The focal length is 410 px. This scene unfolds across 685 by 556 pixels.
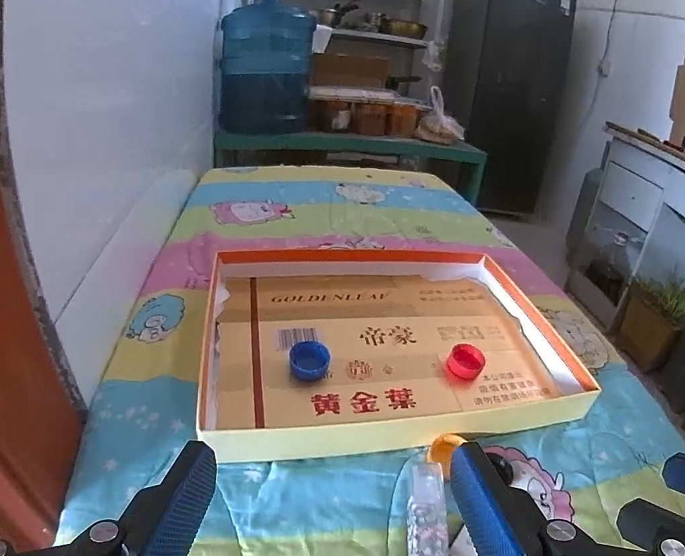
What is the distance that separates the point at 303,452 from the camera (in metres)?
0.24

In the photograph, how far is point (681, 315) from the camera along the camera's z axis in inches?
41.89

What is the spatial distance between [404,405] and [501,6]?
222.4 centimetres

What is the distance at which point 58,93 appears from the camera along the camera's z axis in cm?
20.4

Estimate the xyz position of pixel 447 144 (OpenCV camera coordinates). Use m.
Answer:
(0.324, -0.425, 1.222)

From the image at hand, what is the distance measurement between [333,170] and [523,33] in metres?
1.76

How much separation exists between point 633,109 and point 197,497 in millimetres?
2425

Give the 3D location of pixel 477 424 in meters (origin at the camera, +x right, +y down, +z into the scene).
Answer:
(0.093, 0.097, 0.257)

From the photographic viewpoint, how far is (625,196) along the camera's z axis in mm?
1277

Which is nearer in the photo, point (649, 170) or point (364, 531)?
point (364, 531)

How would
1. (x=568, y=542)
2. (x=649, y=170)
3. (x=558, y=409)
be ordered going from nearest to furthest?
(x=568, y=542) < (x=558, y=409) < (x=649, y=170)

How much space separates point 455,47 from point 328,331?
227.8 centimetres

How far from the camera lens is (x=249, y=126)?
1.10 metres

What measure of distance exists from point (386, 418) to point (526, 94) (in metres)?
2.28

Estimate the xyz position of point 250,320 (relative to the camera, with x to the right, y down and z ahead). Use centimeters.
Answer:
(-7.9, 3.6, 35.0)

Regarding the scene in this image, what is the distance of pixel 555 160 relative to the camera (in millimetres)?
2287

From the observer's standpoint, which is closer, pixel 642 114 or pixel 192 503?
pixel 192 503

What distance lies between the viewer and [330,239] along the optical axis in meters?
0.53

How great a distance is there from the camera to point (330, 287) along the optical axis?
42.1 cm

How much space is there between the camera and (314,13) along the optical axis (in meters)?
1.84

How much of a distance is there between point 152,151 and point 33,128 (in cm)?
28.6

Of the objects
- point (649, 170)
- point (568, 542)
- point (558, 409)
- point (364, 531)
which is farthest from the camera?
point (649, 170)

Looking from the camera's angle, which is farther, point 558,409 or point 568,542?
point 558,409
